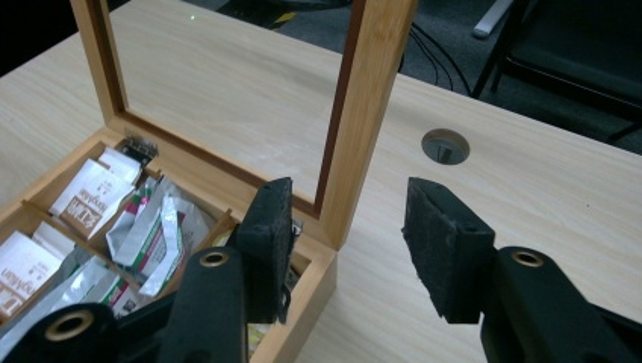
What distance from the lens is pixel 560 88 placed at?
743mm

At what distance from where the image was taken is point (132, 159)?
0.260m

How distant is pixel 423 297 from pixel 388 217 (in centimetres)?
7.5

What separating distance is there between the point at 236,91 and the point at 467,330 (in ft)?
0.920

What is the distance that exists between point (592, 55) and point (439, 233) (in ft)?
3.014

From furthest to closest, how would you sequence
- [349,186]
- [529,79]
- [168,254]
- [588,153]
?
[529,79]
[588,153]
[168,254]
[349,186]

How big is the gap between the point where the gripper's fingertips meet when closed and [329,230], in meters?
0.095

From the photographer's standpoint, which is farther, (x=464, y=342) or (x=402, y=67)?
(x=402, y=67)

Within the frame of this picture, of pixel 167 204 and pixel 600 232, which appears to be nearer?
pixel 167 204

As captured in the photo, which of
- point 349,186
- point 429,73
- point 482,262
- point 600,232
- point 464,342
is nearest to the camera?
point 482,262

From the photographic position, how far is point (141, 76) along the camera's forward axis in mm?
304

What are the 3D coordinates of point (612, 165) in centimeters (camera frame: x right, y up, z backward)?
(29.3, 1.7, -32.6)

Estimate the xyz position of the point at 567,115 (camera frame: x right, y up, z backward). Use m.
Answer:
(0.889, 0.239, -1.170)

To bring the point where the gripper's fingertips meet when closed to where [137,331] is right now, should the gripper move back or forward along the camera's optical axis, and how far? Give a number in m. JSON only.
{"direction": "back", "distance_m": 0.049}

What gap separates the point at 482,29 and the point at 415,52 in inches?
12.50

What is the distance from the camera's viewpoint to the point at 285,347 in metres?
0.190

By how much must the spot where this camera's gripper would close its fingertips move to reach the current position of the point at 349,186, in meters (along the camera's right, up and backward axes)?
(0.007, 0.006, -0.068)

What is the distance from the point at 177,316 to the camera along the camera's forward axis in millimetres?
54

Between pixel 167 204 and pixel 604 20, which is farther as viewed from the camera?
pixel 604 20

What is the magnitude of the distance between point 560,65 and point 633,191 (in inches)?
21.77

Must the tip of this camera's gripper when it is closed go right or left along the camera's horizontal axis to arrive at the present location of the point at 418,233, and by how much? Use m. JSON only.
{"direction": "right", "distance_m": 0.019}

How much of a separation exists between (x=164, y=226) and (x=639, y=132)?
59.95 inches

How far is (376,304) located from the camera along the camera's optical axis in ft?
0.858

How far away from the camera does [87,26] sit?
0.727 feet

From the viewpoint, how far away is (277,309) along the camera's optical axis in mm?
80

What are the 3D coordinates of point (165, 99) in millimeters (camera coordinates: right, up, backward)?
(-145, 79, -309)

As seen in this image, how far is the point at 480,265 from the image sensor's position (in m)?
0.074
